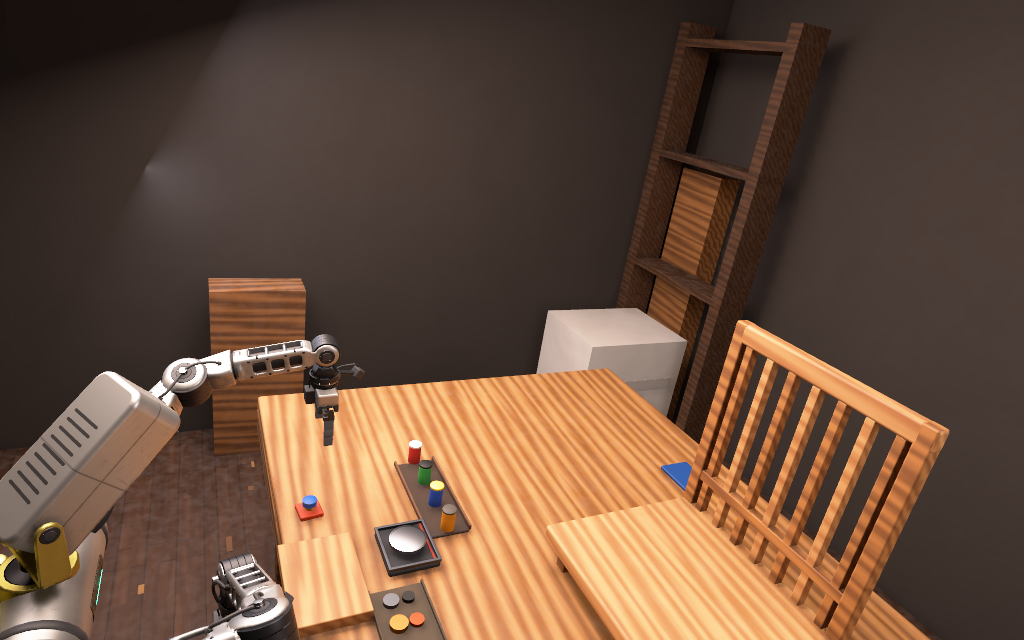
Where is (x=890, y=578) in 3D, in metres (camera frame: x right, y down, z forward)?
(1.701, 1.162, 2.780)

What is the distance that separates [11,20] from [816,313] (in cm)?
358.5

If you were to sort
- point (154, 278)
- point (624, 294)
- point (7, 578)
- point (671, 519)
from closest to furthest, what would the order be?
point (7, 578) → point (671, 519) → point (154, 278) → point (624, 294)

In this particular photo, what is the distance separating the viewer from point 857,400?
126.9cm

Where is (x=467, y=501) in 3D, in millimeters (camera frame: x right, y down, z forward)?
(-126, 514, 1751)

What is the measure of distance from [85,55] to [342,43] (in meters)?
0.977

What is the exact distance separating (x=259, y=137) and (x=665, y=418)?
2.108 metres

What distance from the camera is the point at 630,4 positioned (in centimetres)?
321.9

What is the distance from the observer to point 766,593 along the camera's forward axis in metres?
1.447

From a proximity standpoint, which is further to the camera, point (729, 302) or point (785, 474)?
point (729, 302)

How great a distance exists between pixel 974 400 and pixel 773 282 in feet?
3.560

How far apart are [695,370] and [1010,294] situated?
140.0 cm

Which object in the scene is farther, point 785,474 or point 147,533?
point 147,533

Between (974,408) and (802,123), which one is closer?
(974,408)

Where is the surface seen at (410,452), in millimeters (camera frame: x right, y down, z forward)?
(-302, 394, 1839)

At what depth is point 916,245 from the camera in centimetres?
263.1

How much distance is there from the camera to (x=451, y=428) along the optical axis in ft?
6.848

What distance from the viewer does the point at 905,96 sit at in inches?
104.41

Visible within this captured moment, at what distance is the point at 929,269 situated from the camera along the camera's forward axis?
2587 mm

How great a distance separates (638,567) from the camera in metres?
1.462

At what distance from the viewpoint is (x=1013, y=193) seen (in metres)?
2.312

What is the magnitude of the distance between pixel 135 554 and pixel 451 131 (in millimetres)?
2281

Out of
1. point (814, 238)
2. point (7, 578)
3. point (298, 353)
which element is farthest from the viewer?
point (814, 238)
